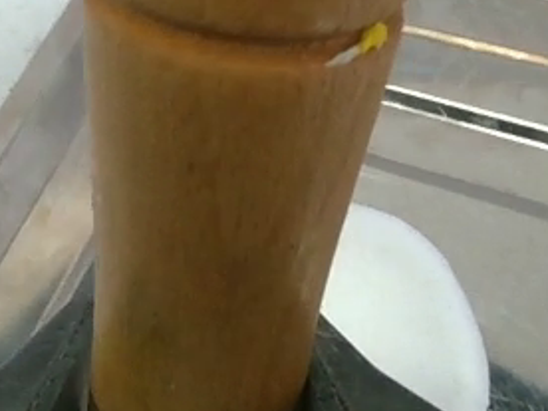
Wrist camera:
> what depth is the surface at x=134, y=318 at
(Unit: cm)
The camera is 9.2 cm from the surface at x=134, y=318.
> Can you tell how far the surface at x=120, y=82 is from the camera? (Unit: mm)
Its depth is about 75 mm.
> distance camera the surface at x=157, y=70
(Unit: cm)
7.2 cm from the camera.
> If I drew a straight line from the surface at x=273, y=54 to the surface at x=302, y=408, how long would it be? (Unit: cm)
The distance is about 5.5 cm.
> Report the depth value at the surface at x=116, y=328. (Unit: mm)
95 mm from the camera.
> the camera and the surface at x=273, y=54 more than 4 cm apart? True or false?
True.
